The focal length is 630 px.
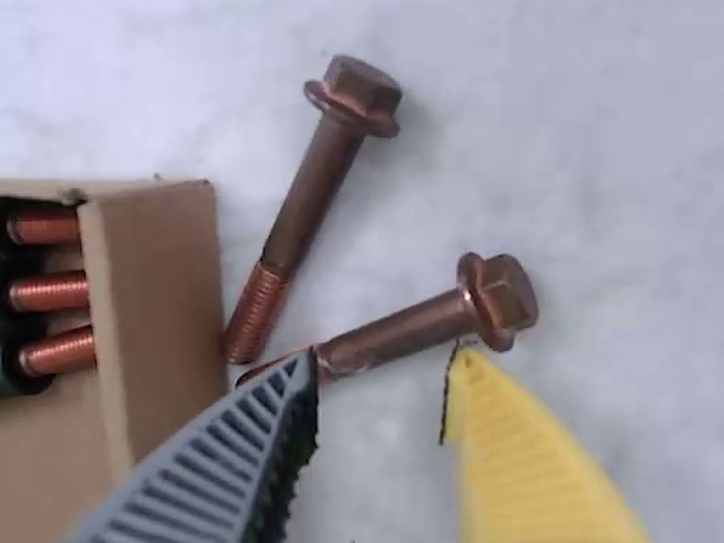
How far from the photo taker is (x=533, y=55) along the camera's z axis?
0.124 meters

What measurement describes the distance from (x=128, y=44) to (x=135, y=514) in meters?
0.110

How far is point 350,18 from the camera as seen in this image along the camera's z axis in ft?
0.435

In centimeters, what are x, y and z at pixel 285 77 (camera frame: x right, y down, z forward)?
(-1.7, -4.3, 14.0)

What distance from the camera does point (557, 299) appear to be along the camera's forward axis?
135mm

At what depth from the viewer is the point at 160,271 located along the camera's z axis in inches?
5.20

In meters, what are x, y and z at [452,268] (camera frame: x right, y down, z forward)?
(0.020, -0.001, 0.140)

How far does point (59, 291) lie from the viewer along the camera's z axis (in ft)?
0.521

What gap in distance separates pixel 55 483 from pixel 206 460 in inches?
4.84

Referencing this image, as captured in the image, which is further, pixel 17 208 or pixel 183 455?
pixel 17 208

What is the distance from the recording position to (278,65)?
14.0 cm

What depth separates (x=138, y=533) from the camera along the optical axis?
0.085m

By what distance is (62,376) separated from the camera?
0.597 feet

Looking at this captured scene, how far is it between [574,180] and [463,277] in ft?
0.096

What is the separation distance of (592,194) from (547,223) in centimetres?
1.0

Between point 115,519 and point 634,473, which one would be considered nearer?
point 115,519

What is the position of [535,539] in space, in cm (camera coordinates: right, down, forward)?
(2.3, 3.6, 8.5)

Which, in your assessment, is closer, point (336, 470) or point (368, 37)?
point (368, 37)

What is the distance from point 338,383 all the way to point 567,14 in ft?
0.313

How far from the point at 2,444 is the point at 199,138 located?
0.120 m

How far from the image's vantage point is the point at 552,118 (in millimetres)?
126

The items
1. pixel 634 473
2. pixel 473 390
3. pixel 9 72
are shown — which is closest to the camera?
pixel 473 390

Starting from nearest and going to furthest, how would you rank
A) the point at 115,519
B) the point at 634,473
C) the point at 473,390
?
the point at 115,519
the point at 473,390
the point at 634,473
